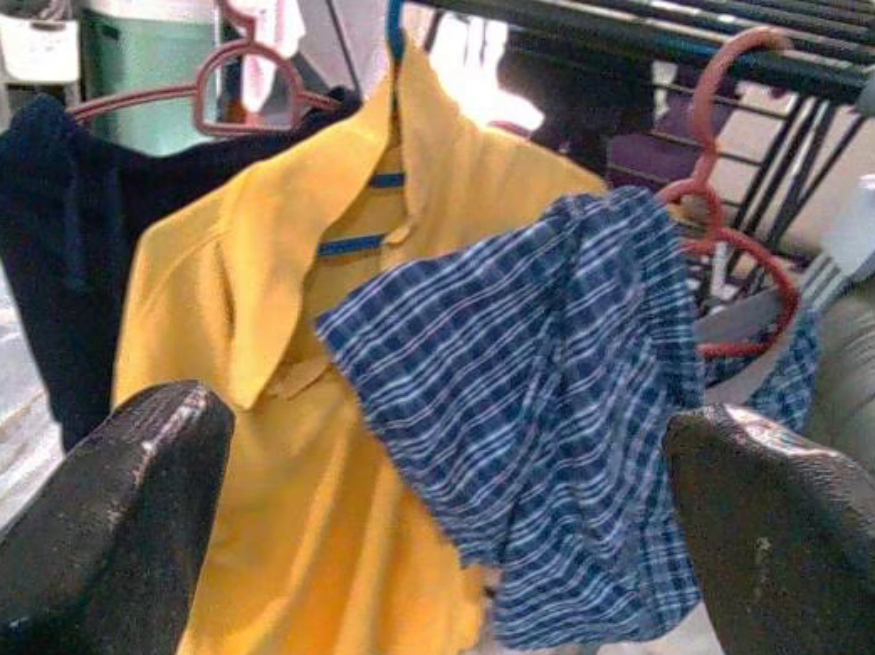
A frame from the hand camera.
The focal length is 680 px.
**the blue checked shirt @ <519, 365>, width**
175 millimeters

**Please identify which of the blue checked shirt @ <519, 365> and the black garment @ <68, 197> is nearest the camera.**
the blue checked shirt

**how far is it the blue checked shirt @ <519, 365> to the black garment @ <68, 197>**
300 millimeters

